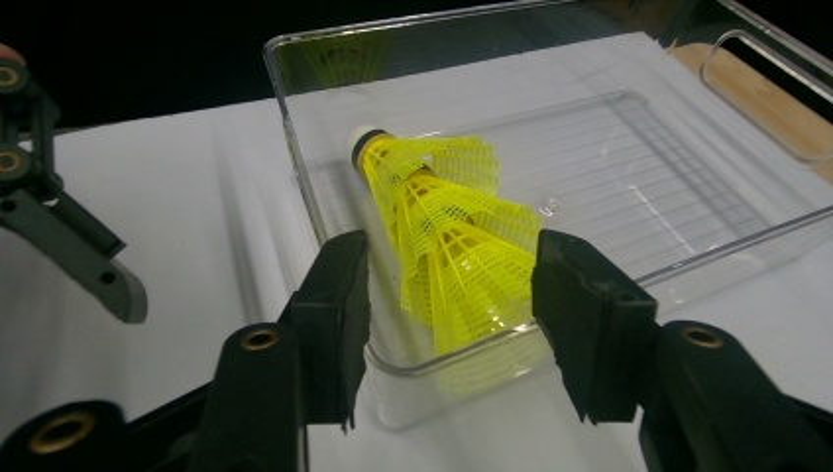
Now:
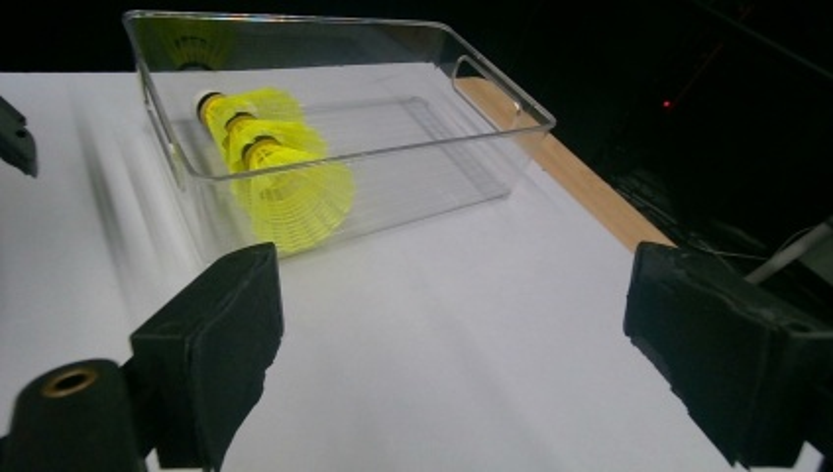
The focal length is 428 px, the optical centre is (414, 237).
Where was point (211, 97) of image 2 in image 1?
[372, 137]
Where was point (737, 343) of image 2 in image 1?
on the gripper
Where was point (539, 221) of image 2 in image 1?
out of view
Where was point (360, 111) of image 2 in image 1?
[555, 123]
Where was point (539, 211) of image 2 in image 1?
out of view
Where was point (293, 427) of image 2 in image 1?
out of view
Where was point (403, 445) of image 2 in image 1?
out of view
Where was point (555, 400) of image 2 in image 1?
out of view
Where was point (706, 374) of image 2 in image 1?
on the gripper
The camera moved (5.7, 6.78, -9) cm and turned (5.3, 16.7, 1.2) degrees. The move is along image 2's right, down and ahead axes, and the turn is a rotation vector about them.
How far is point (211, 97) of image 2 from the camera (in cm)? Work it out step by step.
Same point in image 1: (372, 137)
Lens distortion: small
Corrected for the turn = (372, 137) rotated by (-5.3, -16.7, -1.2) degrees = (238, 175)
Parallax in y = 175 - 97 = 78 px
Pixels from centre = 175 - 237 = -62 px
Depth = (focal length × move down - pixels from centre × move ahead) / parallax = (428 × 6.78 - (-62) × (-9)) / 78 = (2901.84 - 558) / 78 = 2343.84 / 78 = 30.0 cm
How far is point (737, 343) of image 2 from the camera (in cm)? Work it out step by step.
Same point in image 1: it moves with the camera, so can't triangulate
Depth by eye ≈ 6.7 cm
